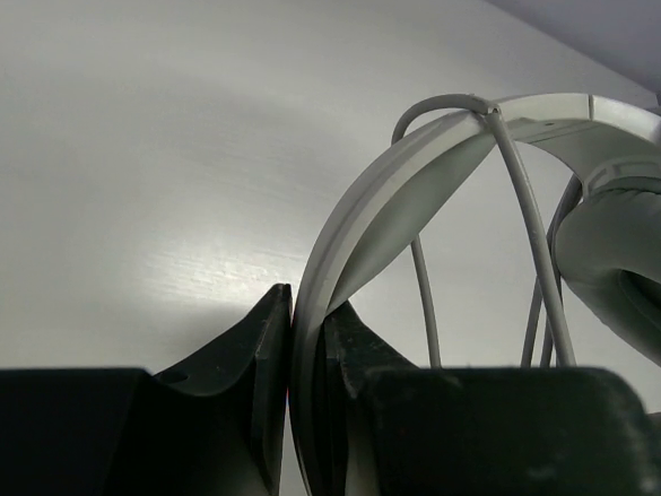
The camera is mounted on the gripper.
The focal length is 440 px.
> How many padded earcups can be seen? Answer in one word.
One
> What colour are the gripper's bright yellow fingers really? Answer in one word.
Black
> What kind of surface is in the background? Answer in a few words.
A plain, pale, slightly shiny surface
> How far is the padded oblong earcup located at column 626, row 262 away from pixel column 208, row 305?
Around 0.227 m
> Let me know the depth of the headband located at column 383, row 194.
Around 0.115 m
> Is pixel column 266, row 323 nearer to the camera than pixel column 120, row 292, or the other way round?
Pixel column 266, row 323
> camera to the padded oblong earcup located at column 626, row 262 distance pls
Around 0.155 m
